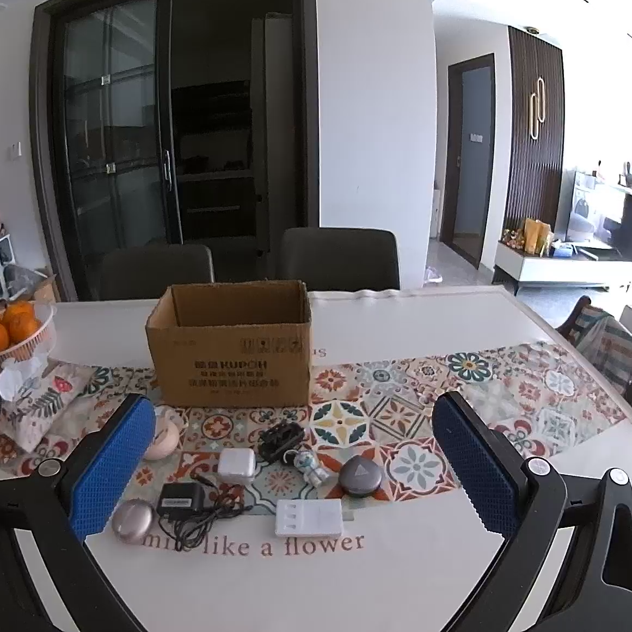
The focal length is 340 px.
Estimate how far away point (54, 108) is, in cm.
129.9
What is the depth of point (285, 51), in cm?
141.2
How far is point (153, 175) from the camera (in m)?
1.57
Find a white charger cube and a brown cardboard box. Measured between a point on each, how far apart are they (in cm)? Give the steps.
White charger cube: pixel (237, 463), depth ≈ 38.0 cm
Brown cardboard box: pixel (222, 343), depth ≈ 44.4 cm
Gap in the image plane ≈ 14.8 cm
Depth gap = 44.4 - 38.0 = 6.4 cm
Total distance = √(gap in the image plane² + depth gap²) = √(14.8² + 6.4²) = 16.1 cm
